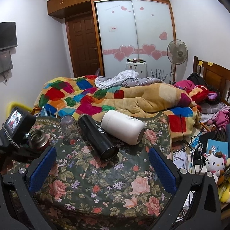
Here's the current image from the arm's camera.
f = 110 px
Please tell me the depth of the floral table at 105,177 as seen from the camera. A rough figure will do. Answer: Approx. 27 centimeters.
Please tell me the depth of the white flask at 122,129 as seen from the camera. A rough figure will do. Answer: Approx. 33 centimeters.
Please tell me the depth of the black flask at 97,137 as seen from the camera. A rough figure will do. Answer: Approx. 32 centimeters.
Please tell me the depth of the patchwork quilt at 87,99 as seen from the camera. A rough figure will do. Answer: Approx. 79 centimeters.
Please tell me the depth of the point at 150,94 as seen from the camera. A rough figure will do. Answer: Approx. 68 centimeters.
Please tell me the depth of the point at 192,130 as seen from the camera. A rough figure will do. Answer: Approx. 65 centimeters.
